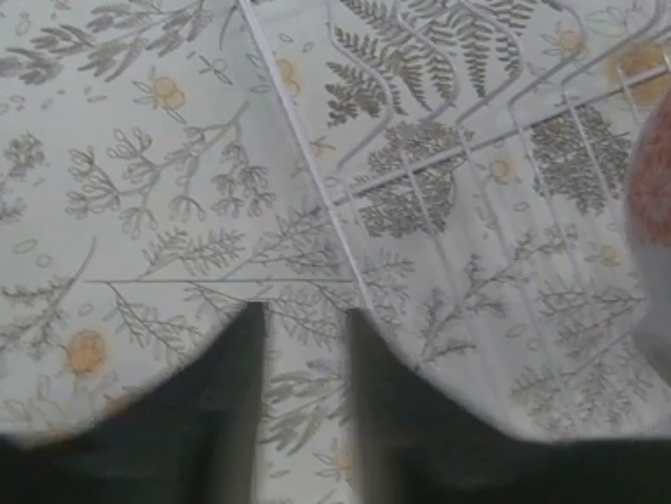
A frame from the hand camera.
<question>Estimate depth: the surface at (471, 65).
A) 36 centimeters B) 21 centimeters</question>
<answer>A</answer>
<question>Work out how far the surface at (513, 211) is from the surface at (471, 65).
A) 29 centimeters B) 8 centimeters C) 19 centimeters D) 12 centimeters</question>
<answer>B</answer>
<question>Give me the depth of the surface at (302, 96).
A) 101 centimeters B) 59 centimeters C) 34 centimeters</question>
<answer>C</answer>
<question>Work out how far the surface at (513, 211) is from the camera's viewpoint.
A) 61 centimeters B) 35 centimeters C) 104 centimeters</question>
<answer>B</answer>
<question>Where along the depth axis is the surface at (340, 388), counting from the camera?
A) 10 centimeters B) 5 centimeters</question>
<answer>A</answer>
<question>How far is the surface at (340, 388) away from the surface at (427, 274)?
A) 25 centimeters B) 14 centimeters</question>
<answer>A</answer>
